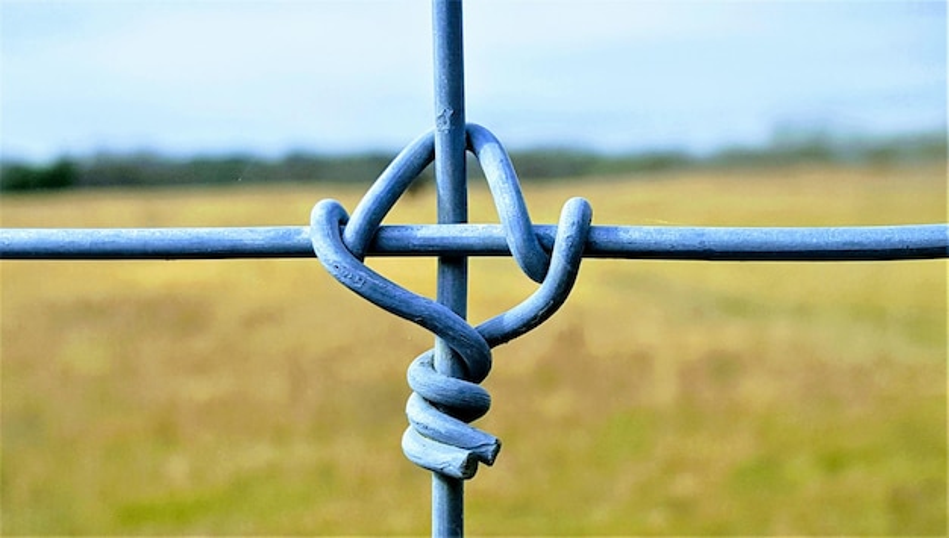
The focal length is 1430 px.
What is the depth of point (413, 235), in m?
0.119
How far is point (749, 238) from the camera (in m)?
0.115
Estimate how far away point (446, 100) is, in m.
0.118
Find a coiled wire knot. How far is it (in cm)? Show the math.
Location: (466, 340)
Endpoints: (432, 134), (460, 476)
Size in pixels = sqrt((460 - 432)^2 + (476 - 134)^2) = 343 px
True size: about 2.8 cm
Depth = focal length * true size / size in pixels = 1430 * 2.8 / 343 = 11.7 cm
